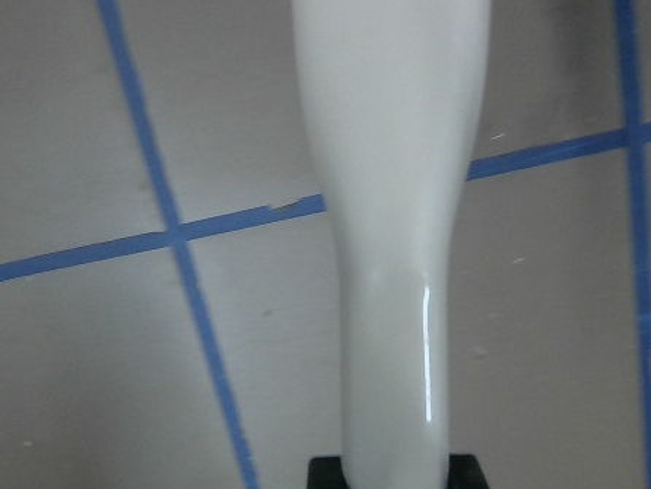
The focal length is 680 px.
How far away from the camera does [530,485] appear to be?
414mm

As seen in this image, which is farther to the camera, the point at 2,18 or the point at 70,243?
the point at 70,243

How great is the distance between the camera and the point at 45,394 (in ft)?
1.36

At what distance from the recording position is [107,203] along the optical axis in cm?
37.1

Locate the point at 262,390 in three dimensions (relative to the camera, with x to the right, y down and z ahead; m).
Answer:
(-0.038, 0.087, 0.403)

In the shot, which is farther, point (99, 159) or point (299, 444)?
point (299, 444)

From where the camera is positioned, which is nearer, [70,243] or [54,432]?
[70,243]

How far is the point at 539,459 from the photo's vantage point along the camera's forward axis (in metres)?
0.41

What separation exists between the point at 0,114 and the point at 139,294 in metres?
0.12

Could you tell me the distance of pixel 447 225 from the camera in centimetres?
13.3

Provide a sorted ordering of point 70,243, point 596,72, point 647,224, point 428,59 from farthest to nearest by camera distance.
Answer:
point 70,243
point 647,224
point 596,72
point 428,59

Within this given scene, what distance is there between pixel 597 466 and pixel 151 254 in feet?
0.96

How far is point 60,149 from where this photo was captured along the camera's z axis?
1.189 feet

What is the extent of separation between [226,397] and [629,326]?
23.6 centimetres

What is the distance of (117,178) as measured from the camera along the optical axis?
0.36 meters

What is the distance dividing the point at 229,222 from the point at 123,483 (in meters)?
0.19

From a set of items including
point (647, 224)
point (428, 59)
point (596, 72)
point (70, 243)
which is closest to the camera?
point (428, 59)

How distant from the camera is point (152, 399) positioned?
410 mm

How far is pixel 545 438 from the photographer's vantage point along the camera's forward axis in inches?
15.85

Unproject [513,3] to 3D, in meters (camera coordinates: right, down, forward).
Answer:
(0.090, -0.115, 0.324)

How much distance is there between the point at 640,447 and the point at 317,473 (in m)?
0.33

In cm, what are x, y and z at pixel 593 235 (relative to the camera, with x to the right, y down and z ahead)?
(14.3, -0.5, 35.9)

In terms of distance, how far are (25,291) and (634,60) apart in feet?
1.14
